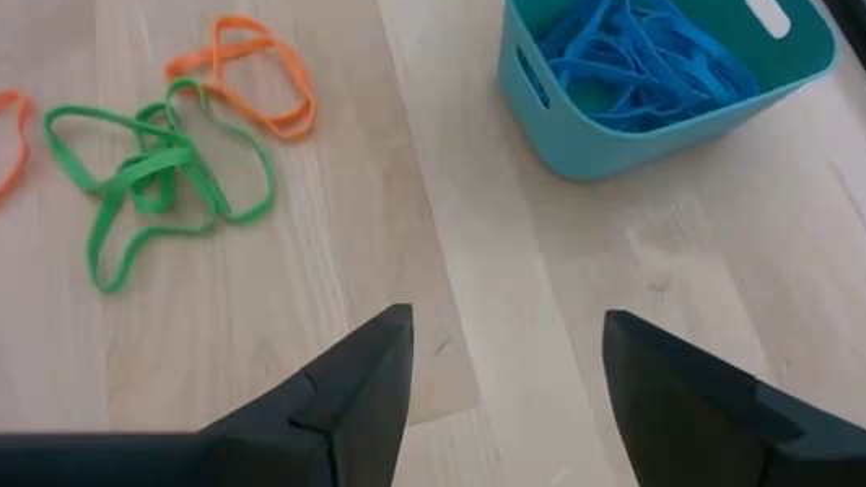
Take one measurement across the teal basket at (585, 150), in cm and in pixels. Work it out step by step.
Physical size ~ 16.3 cm
Edges: (498, 76), (834, 45)
Size in pixels = sqrt((834 - 498)**2 + (76 - 45)**2) = 337 px
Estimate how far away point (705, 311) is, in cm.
25.4
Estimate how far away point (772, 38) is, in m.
0.277
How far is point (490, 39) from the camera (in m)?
0.294
